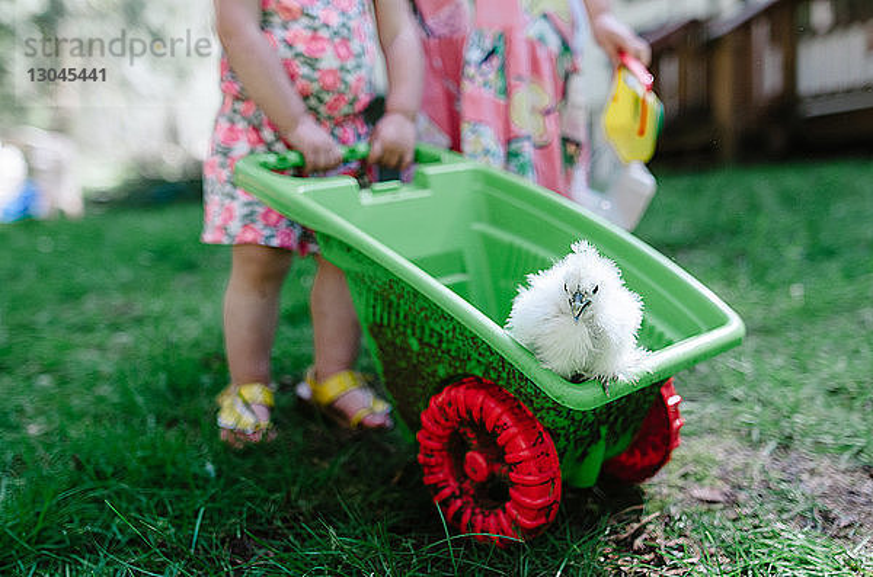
Looking through the camera, the point at (429, 10) is about 1.73 m away.
Looking through the camera, the yellow sandal @ (338, 391) is about 1.63 m away.
Looking through the camera, the point at (495, 416) is about 1.28 m away.
Looking through the camera, the point at (537, 327) is about 1.19 m away.
Looking through the camera, the point at (253, 297) is about 1.59 m away.
Measured in 3D, the distance from the yellow sandal @ (338, 391) to the point at (495, 416) is 0.40 m.
The segment joining the point at (429, 10) and the point at (253, 297) has a length of 0.49 m.
